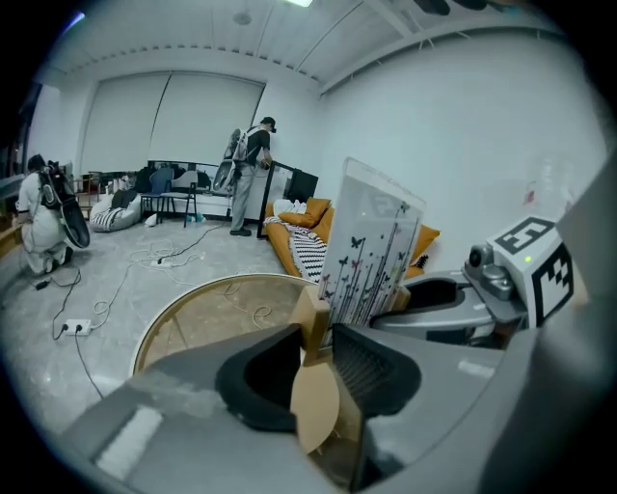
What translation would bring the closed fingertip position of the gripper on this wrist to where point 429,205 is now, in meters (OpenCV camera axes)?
(0.748, -0.336, 0.648)

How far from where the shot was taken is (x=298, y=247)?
3.358 ft

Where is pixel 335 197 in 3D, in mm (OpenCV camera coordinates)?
(287, -601, 1614)

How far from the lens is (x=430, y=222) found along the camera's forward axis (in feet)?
2.49

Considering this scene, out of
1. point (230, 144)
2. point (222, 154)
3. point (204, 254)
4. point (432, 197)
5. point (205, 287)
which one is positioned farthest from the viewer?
point (222, 154)

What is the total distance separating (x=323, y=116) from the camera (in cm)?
188.9

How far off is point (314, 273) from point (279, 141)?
2.29 metres

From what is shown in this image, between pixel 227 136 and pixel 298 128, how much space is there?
117.6 centimetres

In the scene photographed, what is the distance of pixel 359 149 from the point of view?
4.220ft

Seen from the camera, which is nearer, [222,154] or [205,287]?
[205,287]

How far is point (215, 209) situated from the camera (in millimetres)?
2120

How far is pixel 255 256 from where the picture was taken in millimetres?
1472

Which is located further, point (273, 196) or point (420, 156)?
point (273, 196)

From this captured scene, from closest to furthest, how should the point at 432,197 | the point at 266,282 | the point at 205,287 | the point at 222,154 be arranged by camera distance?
1. the point at 205,287
2. the point at 266,282
3. the point at 432,197
4. the point at 222,154

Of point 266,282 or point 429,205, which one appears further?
point 429,205

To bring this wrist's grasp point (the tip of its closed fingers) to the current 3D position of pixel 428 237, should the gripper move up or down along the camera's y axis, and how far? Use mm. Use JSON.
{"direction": "up", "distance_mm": 118}

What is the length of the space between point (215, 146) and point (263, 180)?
1.03 metres

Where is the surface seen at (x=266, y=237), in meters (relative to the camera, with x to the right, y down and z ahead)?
(-0.609, -0.156, 1.935)

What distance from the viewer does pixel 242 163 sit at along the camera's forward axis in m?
1.58

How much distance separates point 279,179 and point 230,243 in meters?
0.99

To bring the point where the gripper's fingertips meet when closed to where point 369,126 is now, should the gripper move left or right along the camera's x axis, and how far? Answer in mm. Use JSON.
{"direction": "right", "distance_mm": 579}

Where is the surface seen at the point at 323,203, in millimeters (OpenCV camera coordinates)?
(143, -534, 1633)

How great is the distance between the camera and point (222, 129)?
172.9 centimetres

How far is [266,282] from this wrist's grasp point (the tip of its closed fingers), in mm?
402

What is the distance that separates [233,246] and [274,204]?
2.302 feet

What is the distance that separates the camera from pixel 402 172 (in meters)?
0.91

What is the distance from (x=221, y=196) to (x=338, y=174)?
1.92 metres
